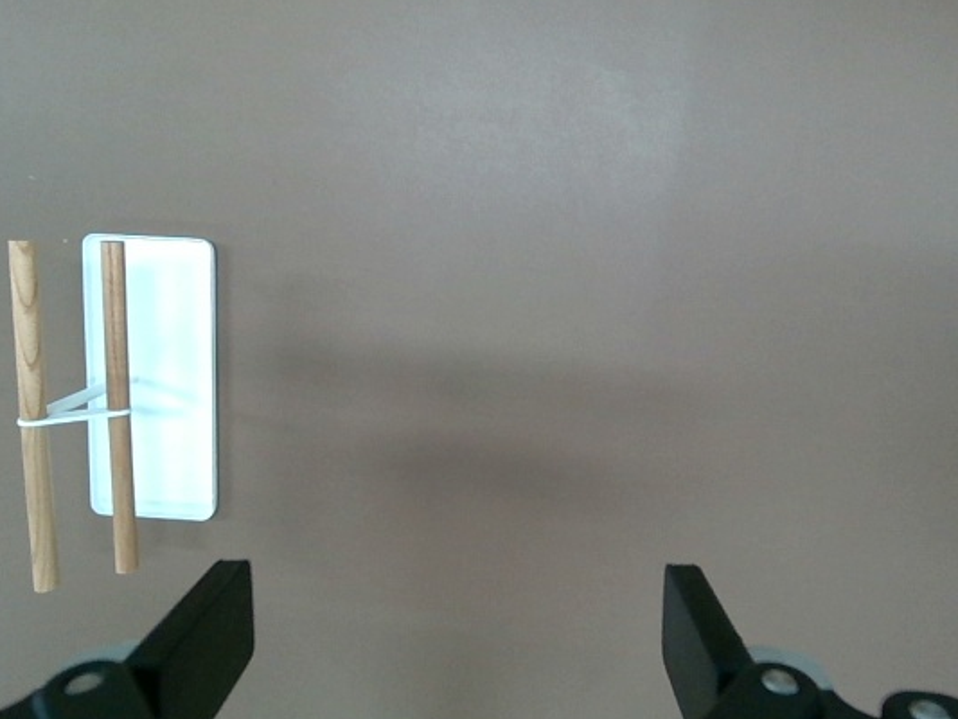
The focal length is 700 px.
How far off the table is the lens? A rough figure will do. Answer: Approx. 56 cm.
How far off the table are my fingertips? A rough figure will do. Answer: Approx. 41 cm.
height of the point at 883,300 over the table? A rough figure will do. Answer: Approx. 0 cm.
